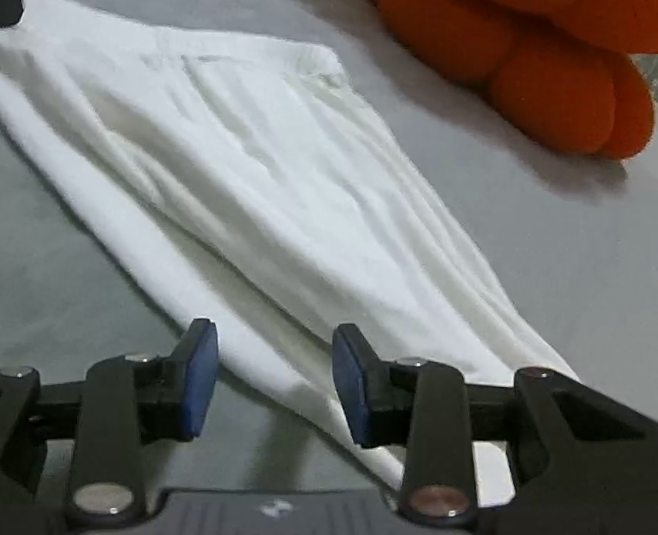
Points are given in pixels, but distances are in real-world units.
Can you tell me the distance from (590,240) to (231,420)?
327 millimetres

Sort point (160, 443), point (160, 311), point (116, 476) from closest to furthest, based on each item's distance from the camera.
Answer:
point (116, 476)
point (160, 443)
point (160, 311)

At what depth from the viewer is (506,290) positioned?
0.292 m

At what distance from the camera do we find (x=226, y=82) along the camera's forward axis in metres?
0.271

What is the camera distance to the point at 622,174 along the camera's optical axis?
1.884 ft

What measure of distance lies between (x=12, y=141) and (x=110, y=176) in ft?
0.141

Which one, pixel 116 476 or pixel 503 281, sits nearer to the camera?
pixel 116 476

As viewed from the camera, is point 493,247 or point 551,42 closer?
point 493,247

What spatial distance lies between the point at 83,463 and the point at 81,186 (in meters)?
0.147

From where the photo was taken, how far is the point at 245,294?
20.1 centimetres

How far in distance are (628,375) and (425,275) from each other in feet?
0.503

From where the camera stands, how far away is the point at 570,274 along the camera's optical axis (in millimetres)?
343

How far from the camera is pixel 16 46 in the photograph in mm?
194

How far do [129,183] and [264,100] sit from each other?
102 millimetres

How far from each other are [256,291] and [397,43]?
35.3cm

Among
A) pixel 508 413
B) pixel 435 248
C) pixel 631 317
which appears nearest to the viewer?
pixel 508 413

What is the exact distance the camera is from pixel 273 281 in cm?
19.2

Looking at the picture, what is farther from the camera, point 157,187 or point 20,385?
point 157,187

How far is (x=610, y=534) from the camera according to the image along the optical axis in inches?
2.07

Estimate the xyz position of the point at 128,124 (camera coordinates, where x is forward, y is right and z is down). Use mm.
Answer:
(204, -76, -54)

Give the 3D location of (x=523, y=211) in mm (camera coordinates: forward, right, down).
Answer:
(368, 131, -35)

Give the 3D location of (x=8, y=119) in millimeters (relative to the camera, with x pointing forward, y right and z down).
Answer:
(189, -122, -54)

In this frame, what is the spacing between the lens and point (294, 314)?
19.5 cm
